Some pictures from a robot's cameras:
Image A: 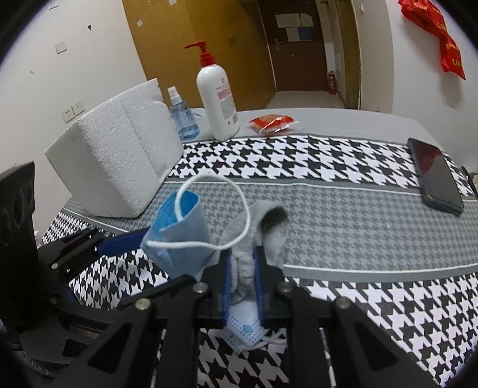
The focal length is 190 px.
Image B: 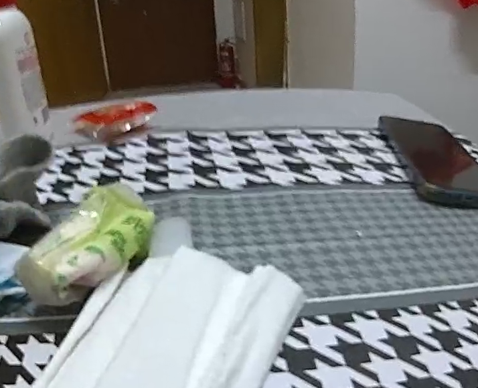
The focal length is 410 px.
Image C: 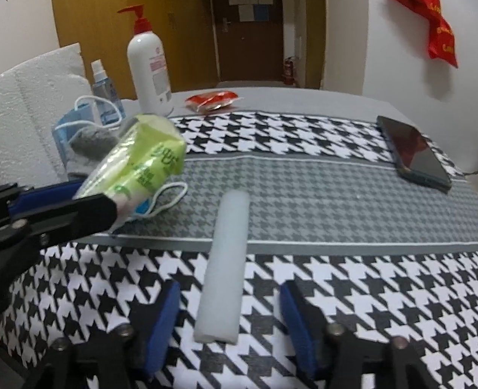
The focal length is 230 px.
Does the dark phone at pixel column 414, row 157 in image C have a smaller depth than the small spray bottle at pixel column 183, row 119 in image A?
yep
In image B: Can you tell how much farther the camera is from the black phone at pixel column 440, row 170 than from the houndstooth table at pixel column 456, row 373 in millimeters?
153
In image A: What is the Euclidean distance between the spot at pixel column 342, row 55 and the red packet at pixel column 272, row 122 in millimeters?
2764
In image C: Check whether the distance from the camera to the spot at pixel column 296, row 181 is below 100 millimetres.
nope
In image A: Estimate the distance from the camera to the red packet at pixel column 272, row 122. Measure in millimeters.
316
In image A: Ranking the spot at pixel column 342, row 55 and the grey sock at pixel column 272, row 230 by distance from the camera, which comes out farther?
spot at pixel column 342, row 55
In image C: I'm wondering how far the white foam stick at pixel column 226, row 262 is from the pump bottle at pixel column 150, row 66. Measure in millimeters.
303
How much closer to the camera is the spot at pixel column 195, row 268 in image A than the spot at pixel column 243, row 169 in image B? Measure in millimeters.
200
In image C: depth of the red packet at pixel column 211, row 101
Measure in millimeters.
327
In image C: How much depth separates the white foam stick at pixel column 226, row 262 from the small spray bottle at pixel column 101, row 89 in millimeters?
195
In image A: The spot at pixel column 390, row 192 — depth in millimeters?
173
